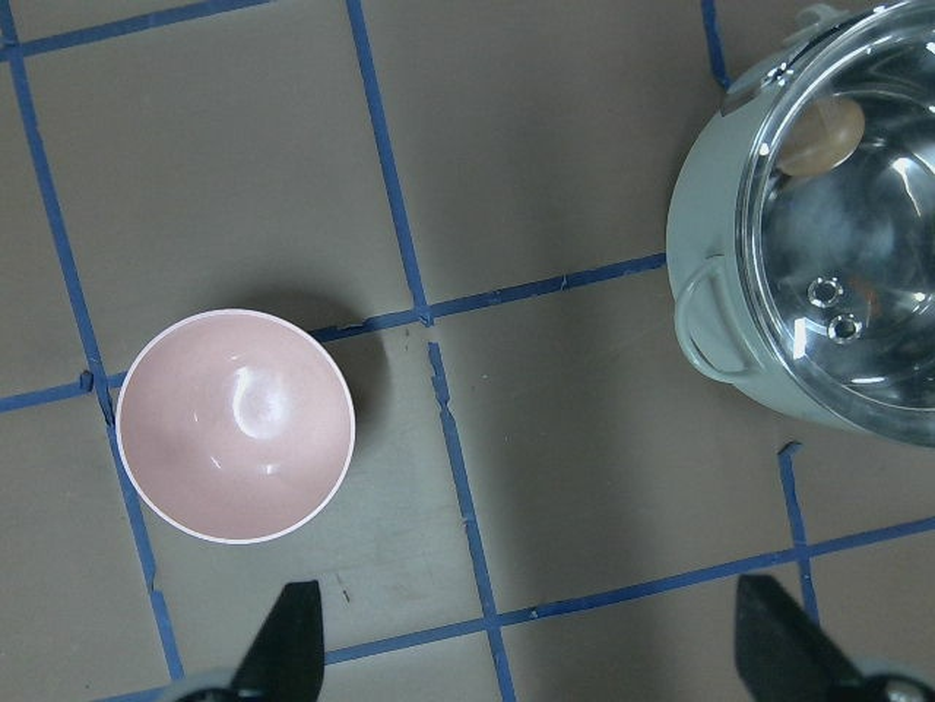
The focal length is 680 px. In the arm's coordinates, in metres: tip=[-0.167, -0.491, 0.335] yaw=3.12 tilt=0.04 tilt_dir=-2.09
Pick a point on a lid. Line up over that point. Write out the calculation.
Lid: at (836, 223)
Going straight down, the gripper lands at: (481, 397)
Error right in the image ≈ 0.238 m
Error up in the image ≈ 0.120 m
Image right, in the arm's axes = (cos(yaw), sin(yaw)) = (cos(3.12), sin(3.12)) = (-1.000, 0.022)
Image up, in the arm's axes = (-sin(yaw), cos(yaw)) = (-0.022, -1.000)
Move = error right × image right + error up × image up = 0.238 × (-1.000, 0.022) + 0.120 × (-0.022, -1.000) = (-0.241, -0.115) m
Target = tip + move = (-0.167, -0.491) + (-0.241, -0.115) = (-0.408, -0.606) m
Distance to move = √((-0.241)² + (-0.115)²) = 0.267 m
Lined up already (within 0.02 m)? 0.267 ≥ 0.02, so no
